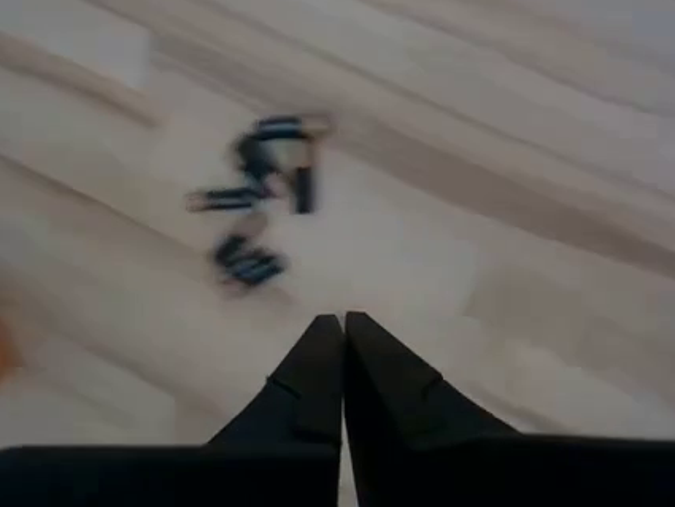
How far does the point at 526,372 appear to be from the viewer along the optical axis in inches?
14.24

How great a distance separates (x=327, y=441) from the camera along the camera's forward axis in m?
0.061

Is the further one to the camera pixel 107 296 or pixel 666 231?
pixel 107 296

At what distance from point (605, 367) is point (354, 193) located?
195 mm

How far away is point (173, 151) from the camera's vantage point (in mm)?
360

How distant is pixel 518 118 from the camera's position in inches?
12.30

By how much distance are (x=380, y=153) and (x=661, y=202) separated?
161mm

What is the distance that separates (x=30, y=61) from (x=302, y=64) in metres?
0.208

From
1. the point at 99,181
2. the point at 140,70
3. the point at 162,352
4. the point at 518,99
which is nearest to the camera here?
the point at 518,99

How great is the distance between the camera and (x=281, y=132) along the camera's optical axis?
1.093 feet

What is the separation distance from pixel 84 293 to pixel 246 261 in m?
0.157

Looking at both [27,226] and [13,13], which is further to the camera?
[27,226]

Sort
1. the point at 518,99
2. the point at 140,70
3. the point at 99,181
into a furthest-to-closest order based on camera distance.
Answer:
the point at 99,181, the point at 140,70, the point at 518,99

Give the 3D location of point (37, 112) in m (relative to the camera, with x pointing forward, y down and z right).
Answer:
(0.370, -0.108, -0.229)

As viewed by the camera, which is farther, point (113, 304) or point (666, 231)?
point (113, 304)

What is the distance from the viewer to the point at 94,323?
1.387 ft

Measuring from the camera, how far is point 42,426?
1.561 feet

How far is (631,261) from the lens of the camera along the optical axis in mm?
326

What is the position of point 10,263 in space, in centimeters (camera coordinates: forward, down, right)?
(42.1, 0.8, -28.5)

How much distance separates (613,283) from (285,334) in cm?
21.8

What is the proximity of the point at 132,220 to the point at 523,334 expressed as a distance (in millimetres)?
290

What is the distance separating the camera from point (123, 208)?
0.383 meters

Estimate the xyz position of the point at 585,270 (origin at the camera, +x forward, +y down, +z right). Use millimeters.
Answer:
(333, 11, 149)
